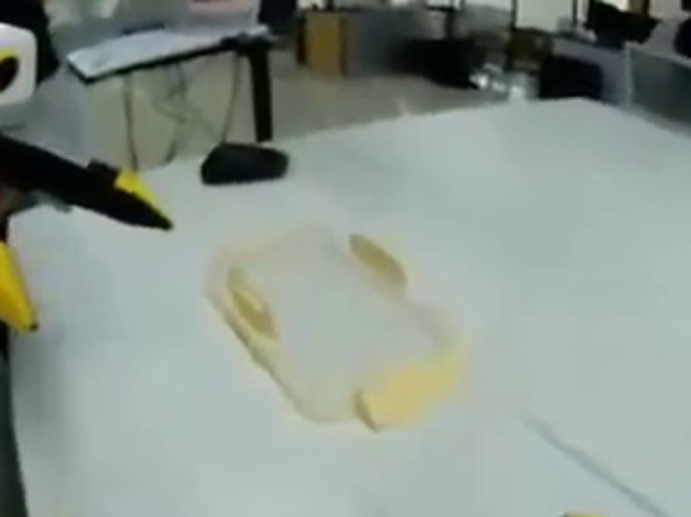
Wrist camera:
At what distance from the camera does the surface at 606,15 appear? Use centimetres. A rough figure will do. Its depth is about 403cm.
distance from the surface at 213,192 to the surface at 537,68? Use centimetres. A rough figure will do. I'd say 499cm.
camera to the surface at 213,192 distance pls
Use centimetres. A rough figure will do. 51cm or so.
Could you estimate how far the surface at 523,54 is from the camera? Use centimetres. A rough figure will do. It's roughly 474cm from the lens.
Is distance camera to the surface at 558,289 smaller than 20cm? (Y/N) N
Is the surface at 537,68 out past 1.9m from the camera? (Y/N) Y
